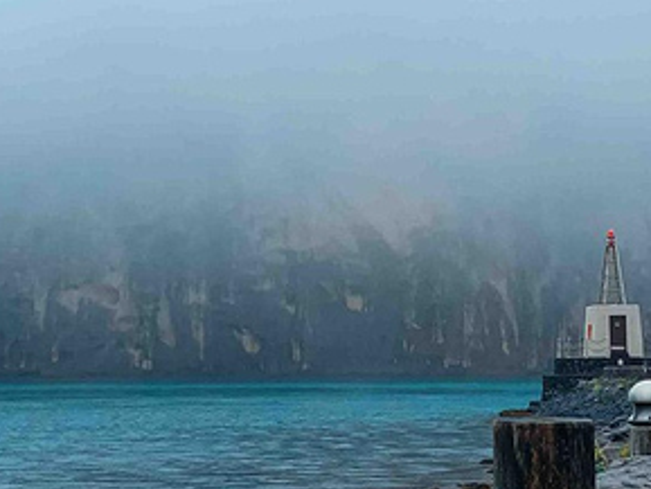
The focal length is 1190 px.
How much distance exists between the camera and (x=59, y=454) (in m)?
50.2

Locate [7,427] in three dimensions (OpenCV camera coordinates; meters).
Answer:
(-21.06, 12.09, 76.83)

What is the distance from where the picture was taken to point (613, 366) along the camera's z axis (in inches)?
2796

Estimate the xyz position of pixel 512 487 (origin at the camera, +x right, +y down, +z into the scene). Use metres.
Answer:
(0.80, 1.04, 5.03)

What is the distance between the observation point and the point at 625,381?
54.1m

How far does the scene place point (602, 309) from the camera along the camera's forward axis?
263 ft

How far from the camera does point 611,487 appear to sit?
8.41 meters

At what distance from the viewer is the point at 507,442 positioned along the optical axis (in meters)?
5.03

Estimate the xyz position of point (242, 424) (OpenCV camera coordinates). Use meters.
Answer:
(-5.49, 11.88, 77.04)

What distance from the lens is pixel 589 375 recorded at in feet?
246

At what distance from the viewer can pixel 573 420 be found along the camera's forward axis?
5.33m

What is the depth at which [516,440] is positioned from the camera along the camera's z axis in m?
5.00
